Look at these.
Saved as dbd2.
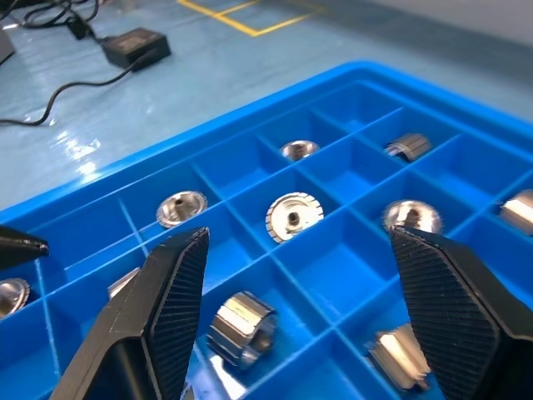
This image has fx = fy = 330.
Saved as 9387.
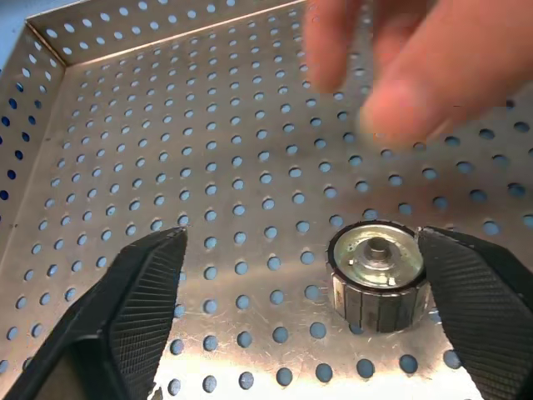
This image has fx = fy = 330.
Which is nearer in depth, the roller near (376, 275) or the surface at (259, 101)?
the roller near (376, 275)

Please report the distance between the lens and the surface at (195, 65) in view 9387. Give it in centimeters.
25.6 centimetres

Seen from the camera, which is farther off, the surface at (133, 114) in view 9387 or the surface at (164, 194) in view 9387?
the surface at (133, 114) in view 9387

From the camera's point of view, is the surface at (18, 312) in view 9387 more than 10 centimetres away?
yes

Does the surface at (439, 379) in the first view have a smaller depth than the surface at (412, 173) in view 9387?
yes

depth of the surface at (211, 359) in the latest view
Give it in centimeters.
14.6 centimetres

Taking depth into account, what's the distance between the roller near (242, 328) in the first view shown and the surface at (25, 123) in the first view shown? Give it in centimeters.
37.9 centimetres

